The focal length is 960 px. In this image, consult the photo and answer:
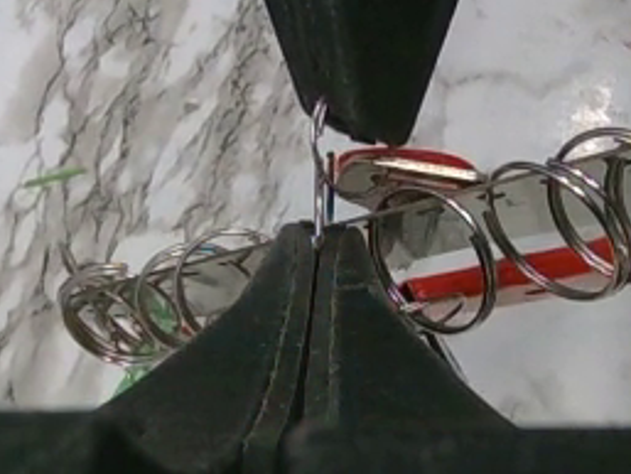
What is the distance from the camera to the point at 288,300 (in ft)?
0.370

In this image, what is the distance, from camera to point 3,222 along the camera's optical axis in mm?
413

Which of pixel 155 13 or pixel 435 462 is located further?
pixel 155 13

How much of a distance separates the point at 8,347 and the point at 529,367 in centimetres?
20.3

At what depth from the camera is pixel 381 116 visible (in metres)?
0.133

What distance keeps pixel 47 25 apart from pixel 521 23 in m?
0.218

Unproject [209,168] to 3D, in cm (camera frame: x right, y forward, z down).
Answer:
(-4.3, 39.4, -2.9)

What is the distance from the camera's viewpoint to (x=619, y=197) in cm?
12.1

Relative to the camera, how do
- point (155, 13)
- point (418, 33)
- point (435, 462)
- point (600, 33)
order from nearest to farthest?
point (435, 462), point (418, 33), point (600, 33), point (155, 13)

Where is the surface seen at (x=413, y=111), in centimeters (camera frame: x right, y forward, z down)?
(1.4, 13.7, -1.8)

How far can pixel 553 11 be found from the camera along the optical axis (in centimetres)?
37.4

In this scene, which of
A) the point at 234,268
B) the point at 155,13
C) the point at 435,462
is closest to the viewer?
the point at 435,462

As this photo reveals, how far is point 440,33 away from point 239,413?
0.246 feet

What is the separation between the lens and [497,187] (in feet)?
0.433

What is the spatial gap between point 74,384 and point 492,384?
0.158 metres

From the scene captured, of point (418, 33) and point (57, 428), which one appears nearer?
point (57, 428)

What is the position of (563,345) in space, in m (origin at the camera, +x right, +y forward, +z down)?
(0.085, 0.332, 0.036)

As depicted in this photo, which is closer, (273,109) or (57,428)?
(57,428)

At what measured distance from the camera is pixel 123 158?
40.7 cm

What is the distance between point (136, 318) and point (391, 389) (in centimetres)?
10.1

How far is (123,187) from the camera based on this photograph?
40.2 centimetres

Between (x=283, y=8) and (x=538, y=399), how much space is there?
0.756 feet

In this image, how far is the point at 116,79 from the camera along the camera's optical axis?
0.422 m
